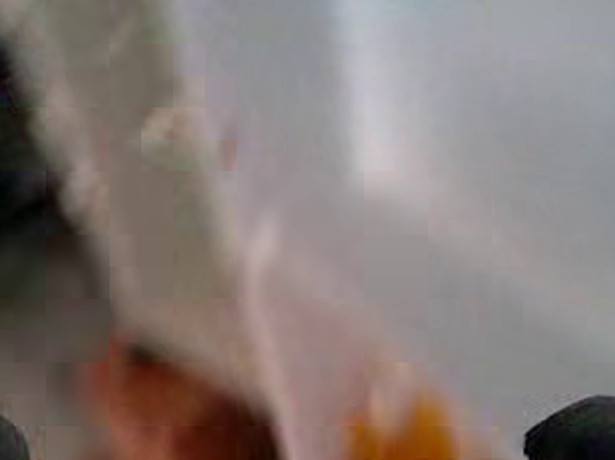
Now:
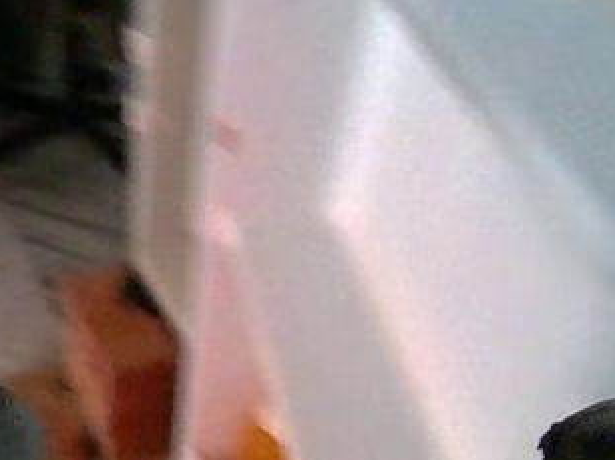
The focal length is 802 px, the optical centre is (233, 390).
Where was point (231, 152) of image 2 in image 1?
[234, 167]
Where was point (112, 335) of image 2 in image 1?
[151, 404]
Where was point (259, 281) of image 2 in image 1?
[334, 285]
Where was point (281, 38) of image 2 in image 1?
[248, 21]
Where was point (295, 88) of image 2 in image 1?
[281, 68]
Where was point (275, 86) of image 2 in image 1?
[260, 75]
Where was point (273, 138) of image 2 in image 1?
[277, 131]
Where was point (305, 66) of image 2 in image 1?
[283, 40]
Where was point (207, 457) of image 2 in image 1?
out of view
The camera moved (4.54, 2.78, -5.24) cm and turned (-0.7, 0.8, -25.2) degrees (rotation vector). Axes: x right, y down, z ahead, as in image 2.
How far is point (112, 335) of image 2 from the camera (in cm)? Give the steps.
Same point in image 1: (151, 404)
Lens distortion: small
With the camera's turn undone = (151, 404) rotated by (0.7, -0.8, 25.2) degrees = (144, 356)
Shift in x = 144 - 112 = 32 px
Pixels from centre = 144 - 233 = -89 px
Depth = (focal length * move right - pixels from centre * move ahead) / shift = (802 * 4.54 - (-89) * (-5.24)) / 32 = (3641.08 - 466.36) / 32 = 3174.72 / 32 = 99.2 cm
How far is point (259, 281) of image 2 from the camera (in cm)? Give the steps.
Same point in image 1: (334, 285)
Lens distortion: small
With the camera's turn undone = (334, 285) rotated by (0.7, -0.8, 25.2) degrees = (360, 326)
Shift in x = 360 - 259 = 101 px
Pixels from centre = 360 - 233 = 127 px
Depth = (focal length * move right - pixels from centre * move ahead) / shift = (802 * 4.54 - 127 * (-5.24)) / 101 = (3641.08 - (-665.48)) / 101 = 4306.56 / 101 = 42.6 cm
